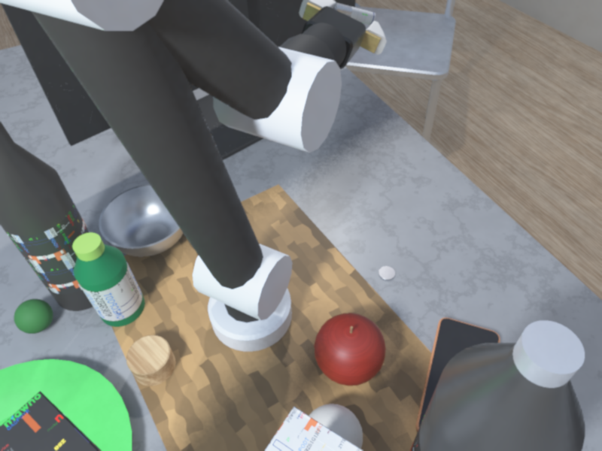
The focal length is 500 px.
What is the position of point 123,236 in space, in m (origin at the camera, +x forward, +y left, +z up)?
(0.710, 0.254, -0.016)

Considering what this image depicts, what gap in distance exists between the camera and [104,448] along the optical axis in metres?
0.516

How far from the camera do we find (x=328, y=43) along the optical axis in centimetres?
47.0

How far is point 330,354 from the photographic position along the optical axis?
1.714ft

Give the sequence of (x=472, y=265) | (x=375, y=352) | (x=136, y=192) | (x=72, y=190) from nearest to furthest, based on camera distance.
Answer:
(x=375, y=352)
(x=472, y=265)
(x=136, y=192)
(x=72, y=190)

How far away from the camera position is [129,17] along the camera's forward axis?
0.235 meters

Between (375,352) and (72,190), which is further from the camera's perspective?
(72,190)

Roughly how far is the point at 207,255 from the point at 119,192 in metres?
0.392

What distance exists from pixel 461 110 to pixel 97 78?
216.5cm

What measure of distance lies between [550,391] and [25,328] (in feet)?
1.881

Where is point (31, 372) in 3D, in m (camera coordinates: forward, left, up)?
(0.568, 0.309, -0.168)

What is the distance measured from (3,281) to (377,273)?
509 millimetres

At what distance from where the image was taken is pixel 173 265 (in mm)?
685

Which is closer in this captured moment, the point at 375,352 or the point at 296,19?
the point at 375,352

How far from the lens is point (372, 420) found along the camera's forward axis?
537mm

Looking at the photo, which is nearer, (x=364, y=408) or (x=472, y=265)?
(x=364, y=408)

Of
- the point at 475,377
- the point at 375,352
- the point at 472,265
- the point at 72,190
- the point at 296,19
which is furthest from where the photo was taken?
the point at 296,19

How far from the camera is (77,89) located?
0.680 metres

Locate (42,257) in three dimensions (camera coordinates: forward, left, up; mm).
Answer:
(556, 290, -36)

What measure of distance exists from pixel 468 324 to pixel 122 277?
1.361 ft

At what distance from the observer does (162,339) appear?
57.5cm

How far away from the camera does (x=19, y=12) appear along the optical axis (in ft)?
1.910

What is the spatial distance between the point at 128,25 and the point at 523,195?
1865mm
